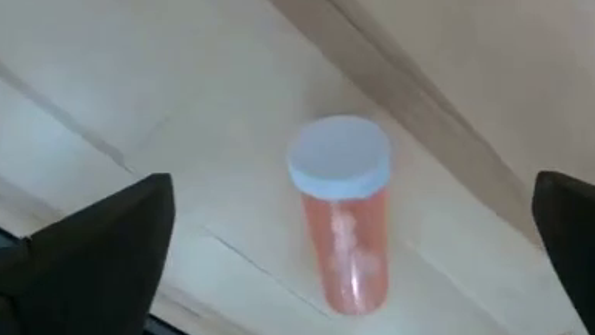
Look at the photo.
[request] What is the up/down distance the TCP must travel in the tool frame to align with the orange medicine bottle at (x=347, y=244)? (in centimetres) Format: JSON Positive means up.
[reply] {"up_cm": -2.6}
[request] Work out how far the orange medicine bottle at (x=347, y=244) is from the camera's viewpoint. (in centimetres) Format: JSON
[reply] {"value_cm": 13.6}
